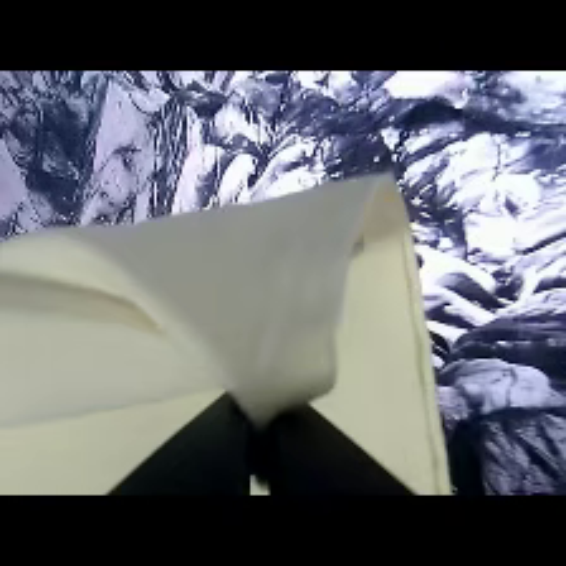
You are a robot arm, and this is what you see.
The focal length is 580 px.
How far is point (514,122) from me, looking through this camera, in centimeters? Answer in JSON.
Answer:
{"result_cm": 24.6}
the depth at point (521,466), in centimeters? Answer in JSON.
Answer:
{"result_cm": 27.5}
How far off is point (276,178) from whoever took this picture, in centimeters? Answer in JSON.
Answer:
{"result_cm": 29.3}
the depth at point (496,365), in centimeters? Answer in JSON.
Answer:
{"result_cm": 26.9}
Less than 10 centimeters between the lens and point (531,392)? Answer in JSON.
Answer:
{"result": false}
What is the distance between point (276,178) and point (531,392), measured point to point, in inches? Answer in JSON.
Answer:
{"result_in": 6.2}
